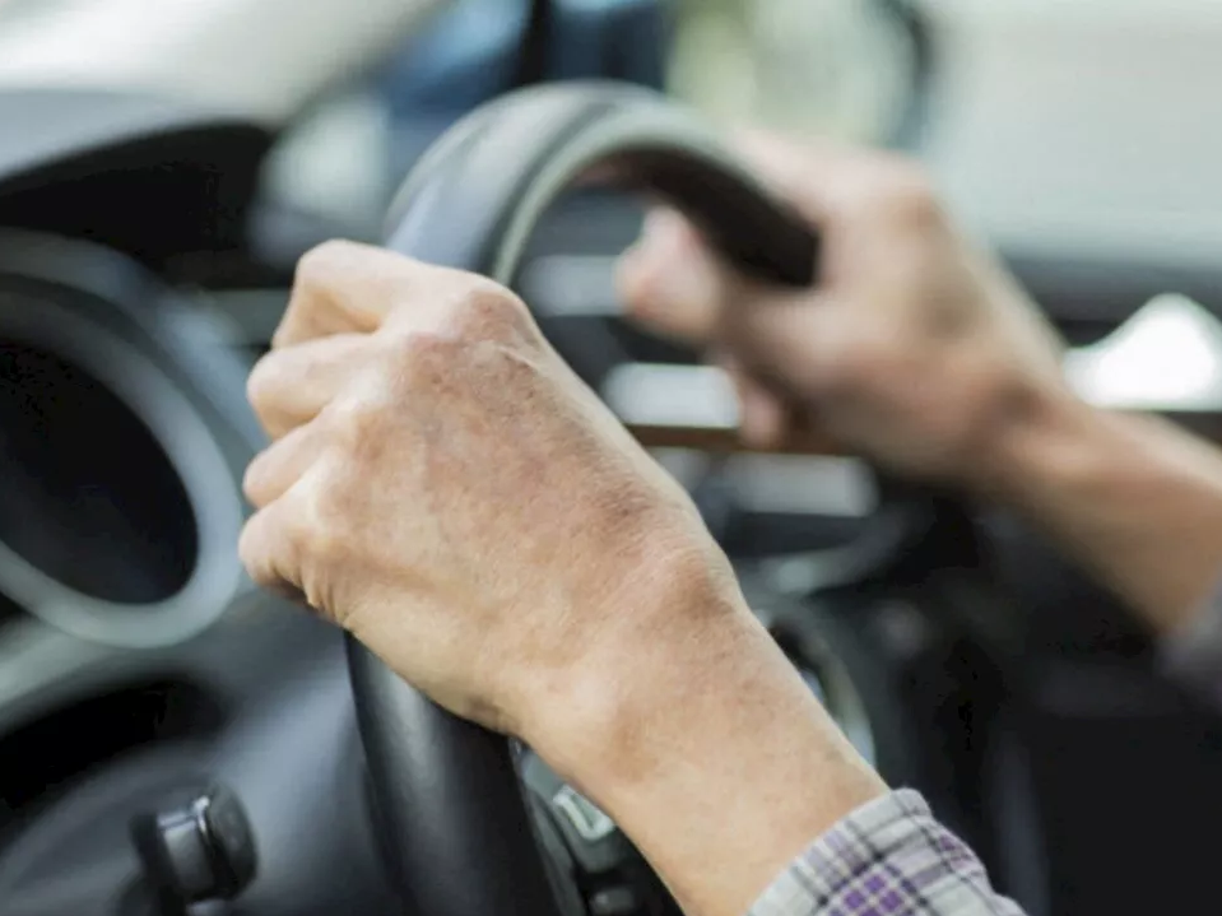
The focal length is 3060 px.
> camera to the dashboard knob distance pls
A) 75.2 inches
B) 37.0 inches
B
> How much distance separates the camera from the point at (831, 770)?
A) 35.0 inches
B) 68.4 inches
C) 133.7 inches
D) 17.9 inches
A
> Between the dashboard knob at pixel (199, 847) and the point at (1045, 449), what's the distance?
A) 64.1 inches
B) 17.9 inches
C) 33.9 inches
B
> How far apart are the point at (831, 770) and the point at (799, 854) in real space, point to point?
1.0 inches.
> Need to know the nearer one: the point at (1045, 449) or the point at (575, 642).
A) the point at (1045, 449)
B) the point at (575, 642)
B
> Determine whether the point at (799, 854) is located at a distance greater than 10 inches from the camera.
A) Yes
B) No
A
